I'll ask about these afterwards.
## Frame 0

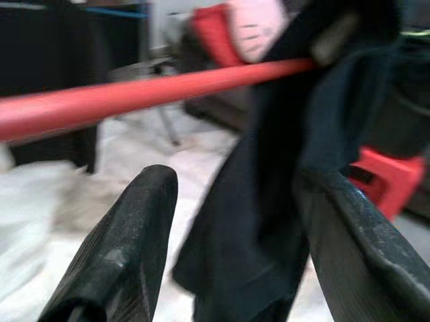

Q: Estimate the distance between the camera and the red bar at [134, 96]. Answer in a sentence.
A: The photo places the red bar at [134, 96] at a depth of 7.9 centimeters.
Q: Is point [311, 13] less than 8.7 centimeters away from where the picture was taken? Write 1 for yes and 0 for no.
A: 0
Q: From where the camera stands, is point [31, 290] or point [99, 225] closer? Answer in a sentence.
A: Of point [31, 290] and point [99, 225], the one in front from the camera's view is point [99, 225].
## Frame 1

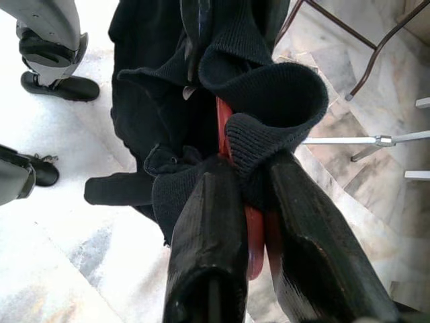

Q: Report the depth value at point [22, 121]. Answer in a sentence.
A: From where the picture was taken, point [22, 121] is about 69.1 centimeters away.
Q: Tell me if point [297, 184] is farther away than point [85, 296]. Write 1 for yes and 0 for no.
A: 0
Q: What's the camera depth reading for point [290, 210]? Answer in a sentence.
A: The distance from the camera to point [290, 210] comes out to 6.0 centimeters.
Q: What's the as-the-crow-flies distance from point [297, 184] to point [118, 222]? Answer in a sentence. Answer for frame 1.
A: The distance from point [297, 184] to point [118, 222] is 82.9 centimeters.
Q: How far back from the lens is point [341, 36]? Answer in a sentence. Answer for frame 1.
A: Point [341, 36] has a depth from the camera of 112.8 centimeters.
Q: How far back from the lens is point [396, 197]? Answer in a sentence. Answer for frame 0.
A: Measured from the camera, point [396, 197] is 90.0 centimeters away.
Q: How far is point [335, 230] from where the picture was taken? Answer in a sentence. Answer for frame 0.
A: Along the camera's viewing axis, point [335, 230] is 6.6 centimeters out.
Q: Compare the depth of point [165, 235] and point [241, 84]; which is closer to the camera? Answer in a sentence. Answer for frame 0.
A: Measured from the camera, the closer of point [165, 235] and point [241, 84] is point [165, 235].
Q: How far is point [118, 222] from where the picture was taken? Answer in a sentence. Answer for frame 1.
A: The depth at point [118, 222] is 81.2 centimeters.
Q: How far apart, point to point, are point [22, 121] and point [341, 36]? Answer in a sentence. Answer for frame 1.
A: Point [341, 36] lies at a distance from point [22, 121] of about 119.4 centimeters.
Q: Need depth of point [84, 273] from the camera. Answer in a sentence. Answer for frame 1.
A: From where the picture was taken, point [84, 273] is about 73.6 centimeters away.
